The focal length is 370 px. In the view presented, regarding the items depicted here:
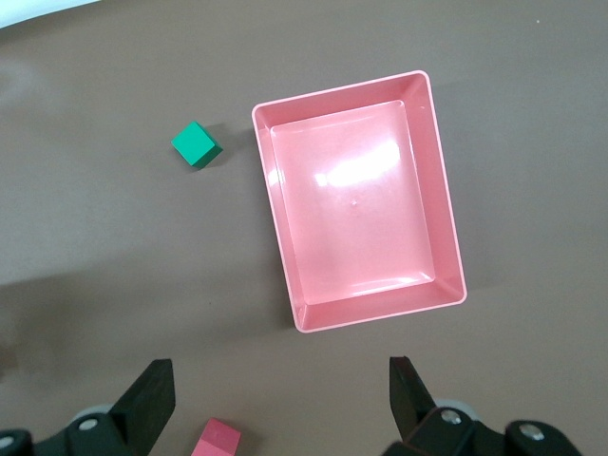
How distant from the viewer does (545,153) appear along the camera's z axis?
578 millimetres

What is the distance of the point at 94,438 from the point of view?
0.10m

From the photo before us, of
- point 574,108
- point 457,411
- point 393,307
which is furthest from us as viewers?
point 574,108

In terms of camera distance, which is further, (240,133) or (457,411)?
(240,133)

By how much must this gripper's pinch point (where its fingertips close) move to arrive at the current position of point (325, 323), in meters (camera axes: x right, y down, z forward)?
(0.038, 0.074, 0.358)

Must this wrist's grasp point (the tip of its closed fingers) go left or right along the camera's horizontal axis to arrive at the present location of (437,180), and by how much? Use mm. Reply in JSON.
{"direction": "right", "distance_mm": 193}

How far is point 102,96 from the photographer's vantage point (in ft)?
1.94

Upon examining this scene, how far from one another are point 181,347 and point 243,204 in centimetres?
26.6

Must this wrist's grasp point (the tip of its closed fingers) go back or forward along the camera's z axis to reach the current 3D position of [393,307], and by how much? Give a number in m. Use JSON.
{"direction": "forward", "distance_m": 0.367}

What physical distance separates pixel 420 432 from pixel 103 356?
674 millimetres

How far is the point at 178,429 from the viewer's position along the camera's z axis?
63.6cm

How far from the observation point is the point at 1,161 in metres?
0.60

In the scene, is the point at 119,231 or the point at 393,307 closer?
the point at 393,307

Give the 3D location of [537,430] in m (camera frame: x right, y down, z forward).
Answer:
(0.059, 0.052, 0.094)

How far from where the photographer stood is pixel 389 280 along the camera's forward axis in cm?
60.3

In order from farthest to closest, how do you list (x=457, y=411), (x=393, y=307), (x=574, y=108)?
(x=574, y=108), (x=393, y=307), (x=457, y=411)

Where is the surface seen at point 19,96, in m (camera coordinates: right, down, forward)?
(-0.469, -0.218, 0.596)

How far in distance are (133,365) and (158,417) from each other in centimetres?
57.6

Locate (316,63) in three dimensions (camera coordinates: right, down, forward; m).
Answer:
(0.017, -0.263, 0.578)

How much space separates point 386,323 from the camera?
2.001ft

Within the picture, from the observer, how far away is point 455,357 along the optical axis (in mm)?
611

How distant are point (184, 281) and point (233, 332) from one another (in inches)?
4.62

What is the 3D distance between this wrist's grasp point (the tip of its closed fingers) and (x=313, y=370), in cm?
49.0

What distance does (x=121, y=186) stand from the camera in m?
0.60

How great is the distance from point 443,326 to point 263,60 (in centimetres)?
52.1

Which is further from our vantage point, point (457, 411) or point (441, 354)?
point (441, 354)

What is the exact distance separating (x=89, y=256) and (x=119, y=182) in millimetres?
136
